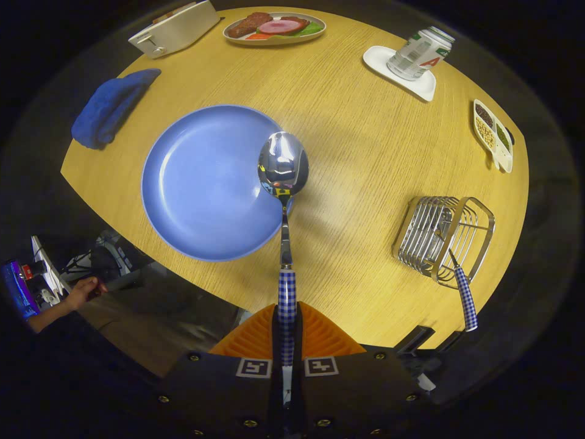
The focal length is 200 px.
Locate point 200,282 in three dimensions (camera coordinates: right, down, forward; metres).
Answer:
(-0.133, 0.104, 0.254)

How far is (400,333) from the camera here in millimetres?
259

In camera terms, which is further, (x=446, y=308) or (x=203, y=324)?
(x=203, y=324)

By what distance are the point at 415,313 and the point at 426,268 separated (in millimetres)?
144

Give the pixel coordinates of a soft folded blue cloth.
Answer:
(107, 107)

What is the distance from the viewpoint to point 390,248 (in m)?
0.245

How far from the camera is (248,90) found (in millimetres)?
225

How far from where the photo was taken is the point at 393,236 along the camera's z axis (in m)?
0.243

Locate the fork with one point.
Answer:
(464,292)

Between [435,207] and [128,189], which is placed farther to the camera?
[128,189]

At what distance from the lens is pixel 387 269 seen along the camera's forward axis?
0.248 meters

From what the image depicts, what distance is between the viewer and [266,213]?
0.233 meters

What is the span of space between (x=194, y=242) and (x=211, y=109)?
200 millimetres

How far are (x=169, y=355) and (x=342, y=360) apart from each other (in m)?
0.304

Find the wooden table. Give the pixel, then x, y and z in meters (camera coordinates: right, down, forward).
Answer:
[357, 152], at (0.083, -0.098, 0.233)

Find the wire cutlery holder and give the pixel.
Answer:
(442, 238)

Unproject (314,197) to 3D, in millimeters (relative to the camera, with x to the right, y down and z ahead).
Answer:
(27, -31, 239)

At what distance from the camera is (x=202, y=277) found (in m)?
0.253

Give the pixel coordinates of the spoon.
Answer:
[284,164]

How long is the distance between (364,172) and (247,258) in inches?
7.69

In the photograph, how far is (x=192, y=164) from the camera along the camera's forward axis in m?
0.228

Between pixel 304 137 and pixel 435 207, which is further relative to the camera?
pixel 304 137

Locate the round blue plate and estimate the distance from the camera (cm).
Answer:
[198,183], 23.2 cm
